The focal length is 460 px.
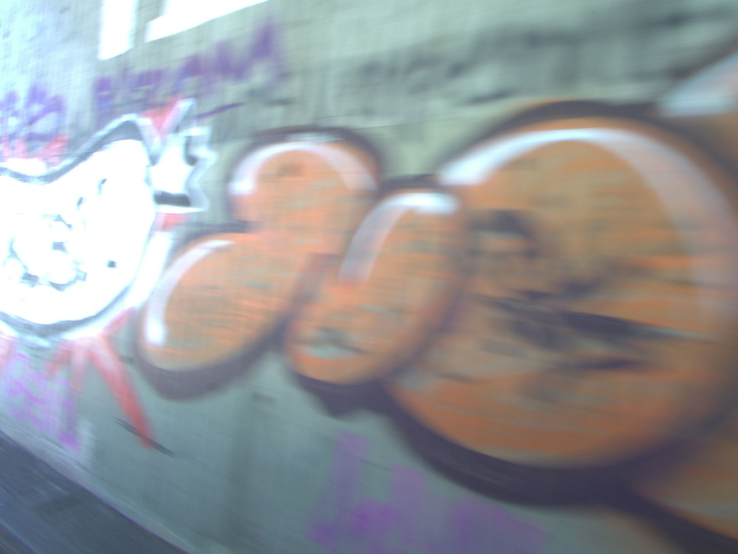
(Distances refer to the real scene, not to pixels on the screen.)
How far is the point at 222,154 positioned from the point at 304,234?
0.67 meters

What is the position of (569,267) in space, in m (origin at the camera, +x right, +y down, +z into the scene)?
(0.57, -0.02, 1.30)

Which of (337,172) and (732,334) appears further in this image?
(337,172)

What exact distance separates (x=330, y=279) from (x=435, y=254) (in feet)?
1.50

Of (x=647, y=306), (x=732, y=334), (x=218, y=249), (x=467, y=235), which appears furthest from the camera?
(x=218, y=249)

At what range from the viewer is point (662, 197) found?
1.34 m

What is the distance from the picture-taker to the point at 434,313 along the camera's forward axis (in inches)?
60.5

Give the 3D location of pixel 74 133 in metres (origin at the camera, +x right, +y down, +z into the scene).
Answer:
(-2.00, -0.94, 3.11)

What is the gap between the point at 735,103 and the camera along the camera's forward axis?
110 centimetres

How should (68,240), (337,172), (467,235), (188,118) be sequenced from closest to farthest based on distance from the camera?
1. (467,235)
2. (337,172)
3. (188,118)
4. (68,240)

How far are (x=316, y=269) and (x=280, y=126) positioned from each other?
2.22ft

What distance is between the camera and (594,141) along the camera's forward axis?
1.42 meters

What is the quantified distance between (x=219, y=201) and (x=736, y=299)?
81.7 inches

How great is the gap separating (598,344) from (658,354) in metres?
0.15

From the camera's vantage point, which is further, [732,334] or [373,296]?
[373,296]

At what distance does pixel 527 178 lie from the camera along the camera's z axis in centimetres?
140

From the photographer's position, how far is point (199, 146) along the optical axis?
238cm

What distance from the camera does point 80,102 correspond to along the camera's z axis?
10.1 ft

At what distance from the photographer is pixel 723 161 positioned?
1.11 m

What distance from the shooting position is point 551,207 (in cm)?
146

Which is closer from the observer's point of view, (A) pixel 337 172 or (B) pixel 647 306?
(B) pixel 647 306

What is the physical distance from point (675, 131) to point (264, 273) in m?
1.58

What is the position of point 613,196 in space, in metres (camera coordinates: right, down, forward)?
(0.74, -0.23, 1.39)
